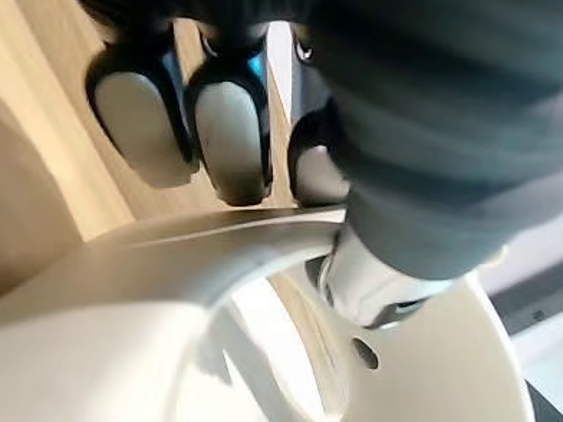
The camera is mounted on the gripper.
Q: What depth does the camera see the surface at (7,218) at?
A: Maybe 10.3 cm.
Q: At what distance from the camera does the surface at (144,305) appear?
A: The camera is 8.3 cm from the surface at (144,305).
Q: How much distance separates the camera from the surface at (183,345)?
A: I'd say 8.2 cm.
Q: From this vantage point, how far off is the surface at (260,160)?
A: Estimated at 9.9 cm.
